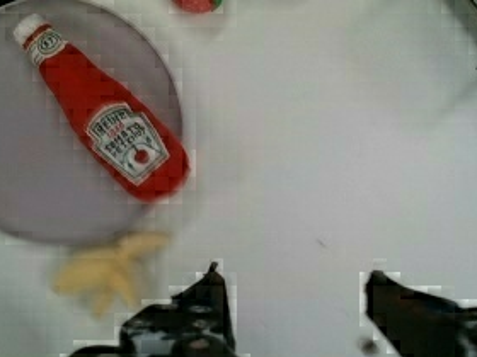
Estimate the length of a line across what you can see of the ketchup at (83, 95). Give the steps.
Real size ≈ 20.9 cm
Opposite edges: (16, 28), (176, 188)
Size in pixels = √((176 - 16)² + (188 - 28)²) = 226 px
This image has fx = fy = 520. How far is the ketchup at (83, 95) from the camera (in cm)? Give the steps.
Depth = focal length · real size / size in pixels = 520 · 20.9 / 226 = 48.1 cm
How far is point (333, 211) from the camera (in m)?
0.53
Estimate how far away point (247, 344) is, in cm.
52.3
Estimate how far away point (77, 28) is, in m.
0.51
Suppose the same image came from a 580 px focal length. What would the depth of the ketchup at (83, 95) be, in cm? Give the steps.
Depth = focal length · real size / size in pixels = 580 · 20.9 / 226 = 53.6 cm
